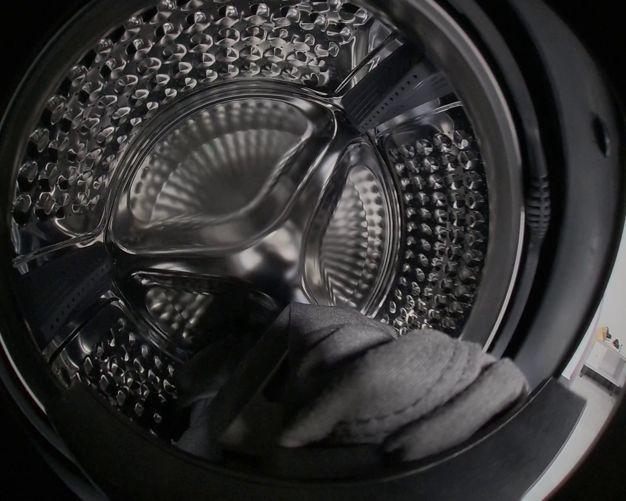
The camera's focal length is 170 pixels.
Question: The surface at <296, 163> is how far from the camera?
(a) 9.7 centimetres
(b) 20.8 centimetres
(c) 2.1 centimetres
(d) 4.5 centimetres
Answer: b

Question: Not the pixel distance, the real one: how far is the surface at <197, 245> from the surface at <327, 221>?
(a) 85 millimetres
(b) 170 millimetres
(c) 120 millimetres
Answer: b

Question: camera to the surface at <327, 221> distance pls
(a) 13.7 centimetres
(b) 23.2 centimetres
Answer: b

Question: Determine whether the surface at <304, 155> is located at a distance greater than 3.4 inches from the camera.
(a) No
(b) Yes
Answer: b

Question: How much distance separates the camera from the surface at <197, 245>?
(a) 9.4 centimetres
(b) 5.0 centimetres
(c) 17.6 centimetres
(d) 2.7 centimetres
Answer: c

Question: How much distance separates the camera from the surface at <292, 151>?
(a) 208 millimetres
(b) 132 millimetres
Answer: a

